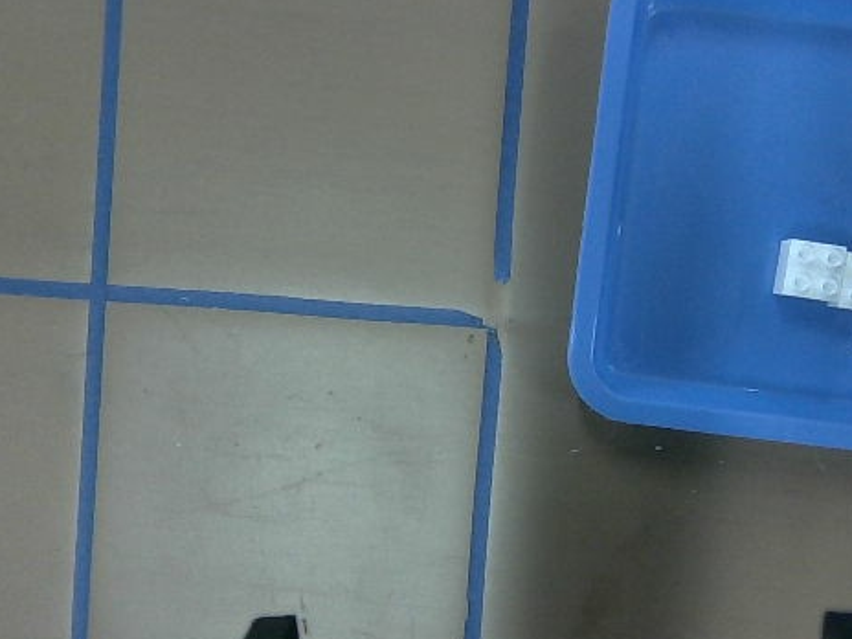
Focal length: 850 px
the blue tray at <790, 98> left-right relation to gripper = Right
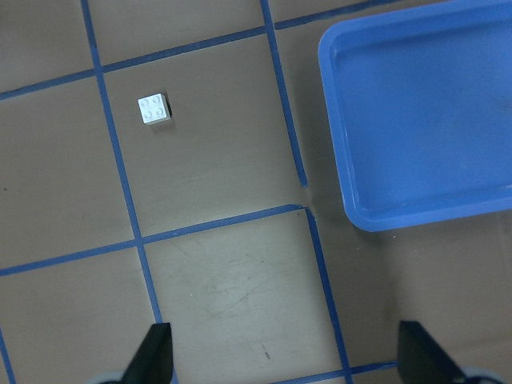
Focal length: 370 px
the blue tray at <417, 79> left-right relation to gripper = Right
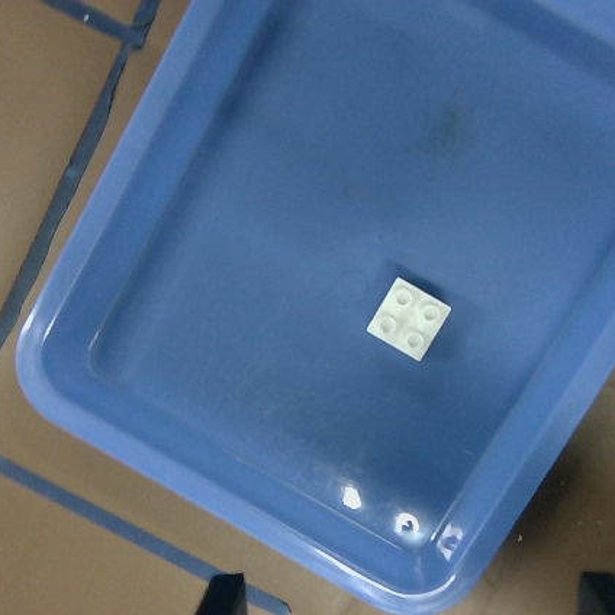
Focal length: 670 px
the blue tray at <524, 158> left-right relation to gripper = Right
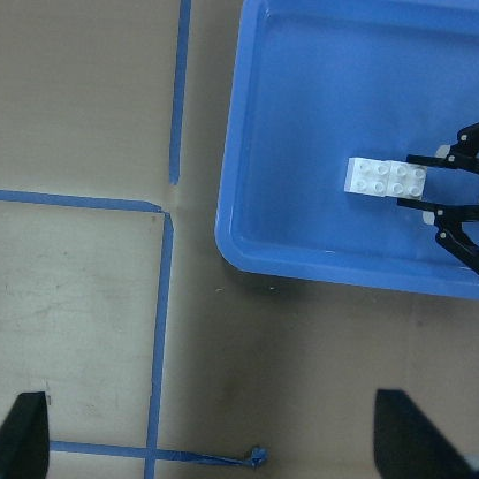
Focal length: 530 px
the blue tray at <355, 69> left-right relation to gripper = Right
